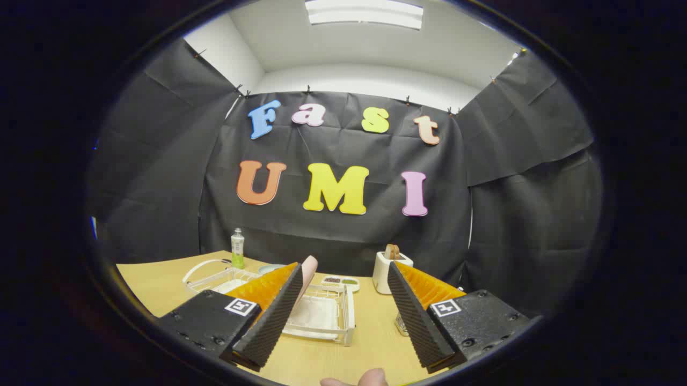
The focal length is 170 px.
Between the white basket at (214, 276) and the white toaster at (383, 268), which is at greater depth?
The white toaster
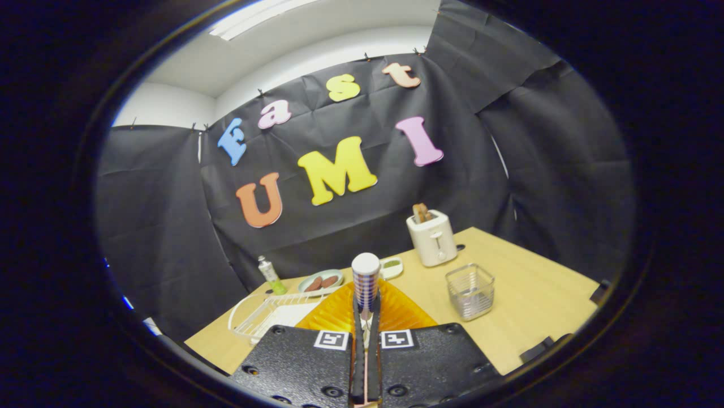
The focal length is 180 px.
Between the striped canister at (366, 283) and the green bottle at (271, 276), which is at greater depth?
The green bottle
